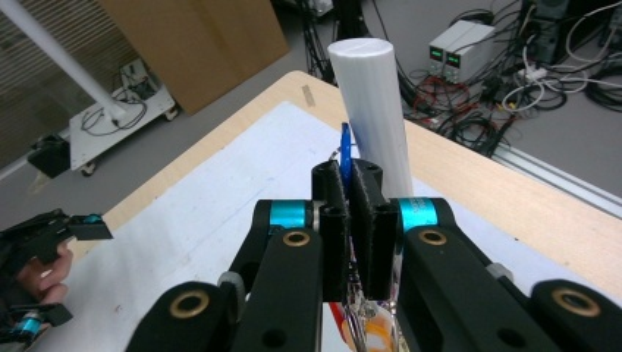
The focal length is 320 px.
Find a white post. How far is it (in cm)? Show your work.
Location: (370, 103)
Edge pixels: (349, 122), (402, 114)
Apparent size = √((402 − 349)² + (122 − 114)²) = 54 px
True size ≈ 1.8 cm
Distance = focal length × true size / apparent size = 320 × 1.8 / 54 = 10.7 cm
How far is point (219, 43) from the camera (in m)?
1.676
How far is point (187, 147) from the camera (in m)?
1.634
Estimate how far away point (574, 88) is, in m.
1.139
